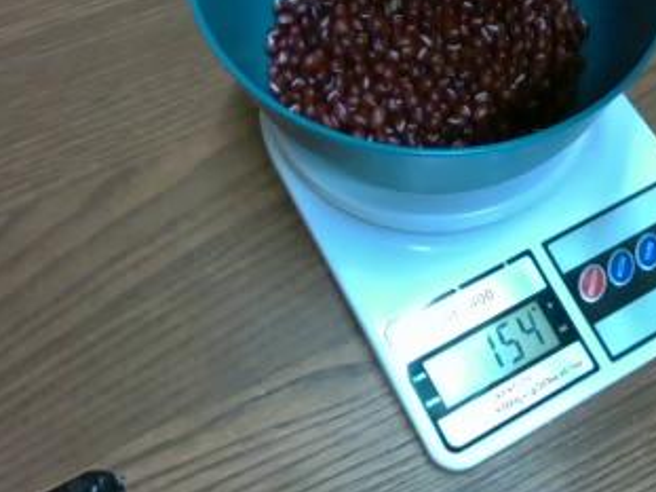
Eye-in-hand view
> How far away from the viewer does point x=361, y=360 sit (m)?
0.282 m
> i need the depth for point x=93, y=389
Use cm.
29.3 cm
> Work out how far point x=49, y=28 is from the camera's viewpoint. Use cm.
37.0 cm
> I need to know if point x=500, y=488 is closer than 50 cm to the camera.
yes
